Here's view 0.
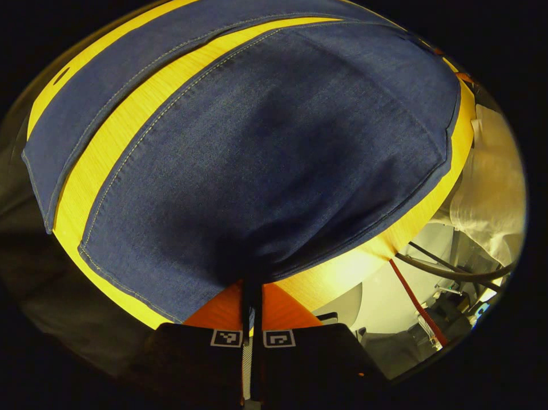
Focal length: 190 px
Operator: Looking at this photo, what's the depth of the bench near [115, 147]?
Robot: 3.6 inches.
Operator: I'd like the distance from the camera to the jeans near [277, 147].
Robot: 4.0 inches.
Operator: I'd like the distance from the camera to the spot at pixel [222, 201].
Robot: 4.1 inches.
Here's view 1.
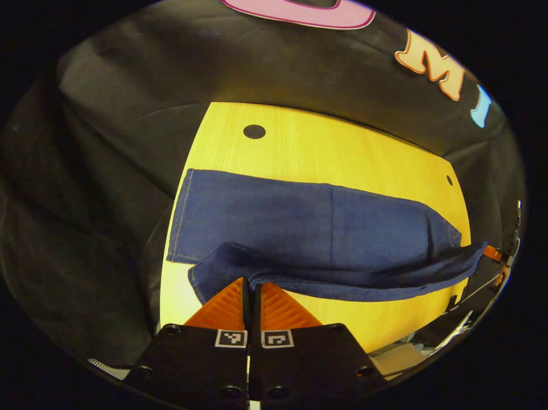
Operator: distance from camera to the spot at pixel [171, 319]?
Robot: 8.2 inches.
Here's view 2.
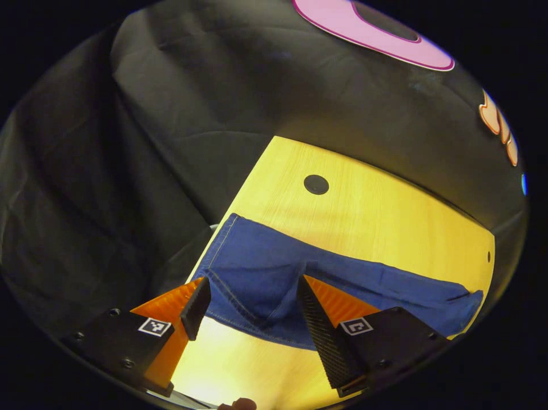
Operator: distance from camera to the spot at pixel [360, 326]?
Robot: 2.6 inches.
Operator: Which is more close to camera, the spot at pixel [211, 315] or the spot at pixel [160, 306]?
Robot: The spot at pixel [160, 306].
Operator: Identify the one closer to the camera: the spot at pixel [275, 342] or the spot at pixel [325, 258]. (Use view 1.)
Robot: The spot at pixel [275, 342].
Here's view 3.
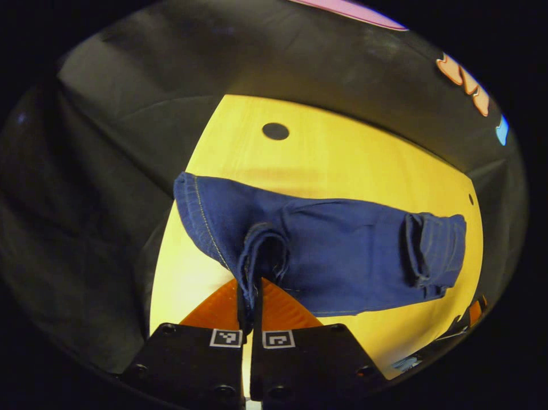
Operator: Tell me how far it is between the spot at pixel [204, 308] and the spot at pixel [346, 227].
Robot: 7.0 inches.
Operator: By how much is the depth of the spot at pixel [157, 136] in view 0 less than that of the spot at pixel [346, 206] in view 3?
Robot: 4.4 inches.
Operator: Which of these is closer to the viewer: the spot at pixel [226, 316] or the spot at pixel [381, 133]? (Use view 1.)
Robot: The spot at pixel [226, 316].
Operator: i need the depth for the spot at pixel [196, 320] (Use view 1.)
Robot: 2.8 inches.
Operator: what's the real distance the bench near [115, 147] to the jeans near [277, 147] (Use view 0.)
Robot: 4.7 inches.
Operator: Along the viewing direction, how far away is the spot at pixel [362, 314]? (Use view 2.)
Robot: 3.2 inches.
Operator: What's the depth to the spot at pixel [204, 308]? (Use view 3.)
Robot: 3.2 inches.
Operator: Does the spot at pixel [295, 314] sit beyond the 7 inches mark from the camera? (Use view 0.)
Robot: No.
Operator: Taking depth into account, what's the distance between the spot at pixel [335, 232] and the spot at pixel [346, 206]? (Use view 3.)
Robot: 1.5 inches.
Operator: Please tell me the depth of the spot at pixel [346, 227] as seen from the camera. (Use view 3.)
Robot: 8.0 inches.
